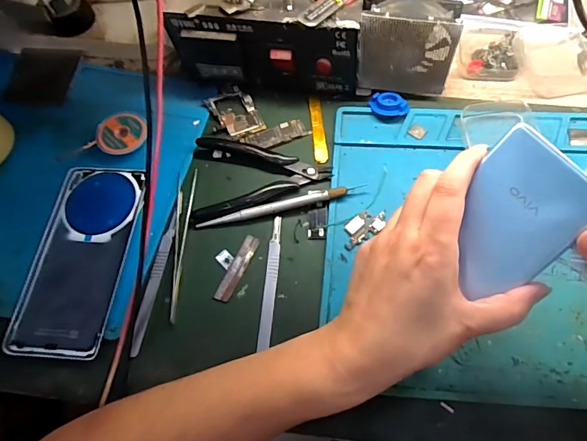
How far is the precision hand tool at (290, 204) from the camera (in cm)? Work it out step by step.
Edges: (194, 226), (364, 185)
Real size across the line of sight ≈ 15.0 cm
Apparent size = √((364 - 194)² + (226 - 185)²) = 175 px
Focal length ≈ 430 px
Depth = focal length · real size / apparent size = 430 · 15.0 / 175 = 36.9 cm
